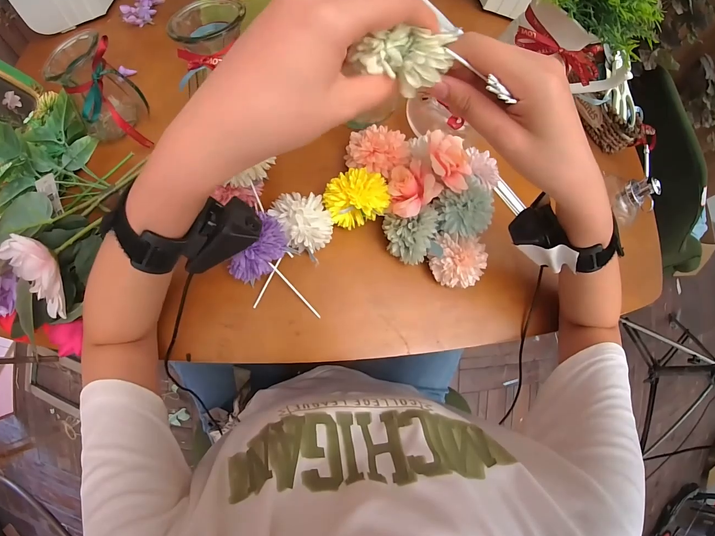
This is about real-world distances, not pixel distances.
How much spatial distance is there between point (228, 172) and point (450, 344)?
0.294 meters

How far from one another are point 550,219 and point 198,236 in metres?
0.271

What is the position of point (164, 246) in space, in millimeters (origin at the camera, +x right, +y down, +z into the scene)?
(-111, -12, 171)

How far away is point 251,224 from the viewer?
213 mm

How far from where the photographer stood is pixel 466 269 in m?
0.322

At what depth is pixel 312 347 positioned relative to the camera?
33.0 cm

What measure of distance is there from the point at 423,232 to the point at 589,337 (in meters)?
0.236

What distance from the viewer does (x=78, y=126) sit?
0.979 ft

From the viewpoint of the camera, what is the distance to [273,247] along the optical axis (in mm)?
289

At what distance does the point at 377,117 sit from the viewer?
34.6 cm

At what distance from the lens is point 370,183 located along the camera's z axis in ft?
1.013

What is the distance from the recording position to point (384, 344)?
33.9cm

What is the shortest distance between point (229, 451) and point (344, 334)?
160 mm

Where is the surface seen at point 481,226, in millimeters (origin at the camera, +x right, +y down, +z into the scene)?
(128, -42, 328)

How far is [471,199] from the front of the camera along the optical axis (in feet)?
1.038

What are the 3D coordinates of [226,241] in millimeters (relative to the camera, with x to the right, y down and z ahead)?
(-85, -17, 206)

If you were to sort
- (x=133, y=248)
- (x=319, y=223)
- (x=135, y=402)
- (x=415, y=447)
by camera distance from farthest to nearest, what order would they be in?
(x=319, y=223), (x=415, y=447), (x=135, y=402), (x=133, y=248)

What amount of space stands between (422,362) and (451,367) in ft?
0.301

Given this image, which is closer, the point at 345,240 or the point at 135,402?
the point at 135,402

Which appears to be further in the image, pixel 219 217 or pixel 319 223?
pixel 319 223

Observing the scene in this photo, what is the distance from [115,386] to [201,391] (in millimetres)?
384

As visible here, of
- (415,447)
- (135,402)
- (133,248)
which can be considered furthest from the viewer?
(415,447)
